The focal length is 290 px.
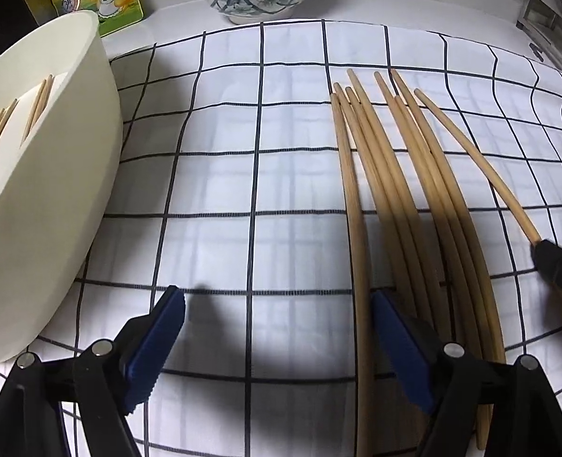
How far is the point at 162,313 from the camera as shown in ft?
0.30

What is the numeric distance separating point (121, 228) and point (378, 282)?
13.5 centimetres

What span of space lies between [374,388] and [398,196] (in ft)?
0.30

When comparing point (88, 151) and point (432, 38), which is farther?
point (432, 38)

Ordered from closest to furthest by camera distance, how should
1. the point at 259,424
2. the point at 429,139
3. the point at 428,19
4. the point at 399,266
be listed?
the point at 259,424, the point at 399,266, the point at 429,139, the point at 428,19

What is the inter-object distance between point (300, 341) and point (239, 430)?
0.05 metres

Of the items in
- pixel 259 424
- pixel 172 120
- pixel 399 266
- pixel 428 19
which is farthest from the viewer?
pixel 428 19

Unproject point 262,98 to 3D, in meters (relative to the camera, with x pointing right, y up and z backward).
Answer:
(-0.012, 0.084, -0.175)

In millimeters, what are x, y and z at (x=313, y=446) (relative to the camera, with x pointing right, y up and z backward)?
(14, -93, -97)

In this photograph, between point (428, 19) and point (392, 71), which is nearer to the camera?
point (392, 71)

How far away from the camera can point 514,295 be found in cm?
11.4

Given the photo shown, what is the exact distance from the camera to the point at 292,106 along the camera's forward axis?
0.17 meters

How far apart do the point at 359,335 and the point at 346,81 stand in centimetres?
15.9

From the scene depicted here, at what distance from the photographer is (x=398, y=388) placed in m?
0.10

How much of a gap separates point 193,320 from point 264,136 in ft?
0.35

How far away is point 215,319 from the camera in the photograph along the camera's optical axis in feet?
0.40

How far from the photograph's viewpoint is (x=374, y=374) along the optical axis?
0.357ft

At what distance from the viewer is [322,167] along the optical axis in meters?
0.15

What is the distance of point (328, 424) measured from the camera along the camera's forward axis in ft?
0.33

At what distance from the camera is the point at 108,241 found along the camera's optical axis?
14.0 cm

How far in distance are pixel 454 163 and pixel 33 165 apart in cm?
20.7

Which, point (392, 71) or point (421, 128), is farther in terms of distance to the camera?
point (392, 71)

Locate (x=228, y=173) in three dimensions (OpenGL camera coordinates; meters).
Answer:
(-0.028, 0.029, -0.153)
